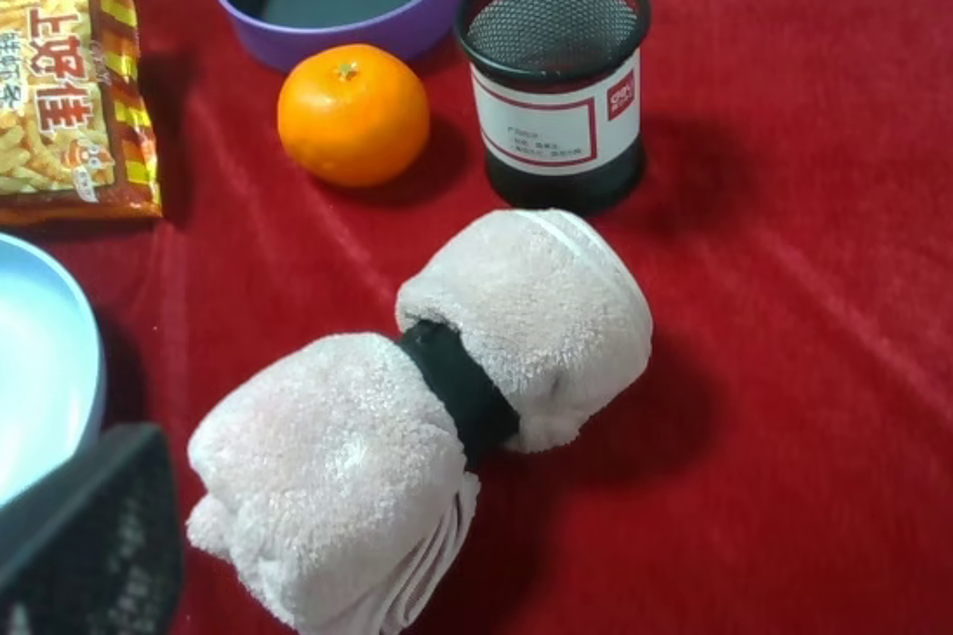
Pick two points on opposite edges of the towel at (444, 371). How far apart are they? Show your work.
Real span ≈ 17.6 cm
Edge pixels: (247, 585), (582, 222)
Span in the image = √((582 - 247)² + (585 - 222)²) = 494 px
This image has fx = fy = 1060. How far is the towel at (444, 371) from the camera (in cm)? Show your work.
Distance from the camera = focal length × real span / span in the image = 1060 × 17.6 / 494 = 37.8 cm
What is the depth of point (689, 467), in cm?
42.3
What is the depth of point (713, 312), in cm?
47.1
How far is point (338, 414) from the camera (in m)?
0.364
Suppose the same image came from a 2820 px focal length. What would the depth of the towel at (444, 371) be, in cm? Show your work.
Distance from the camera = focal length × real span / span in the image = 2820 × 17.6 / 494 = 100.5 cm
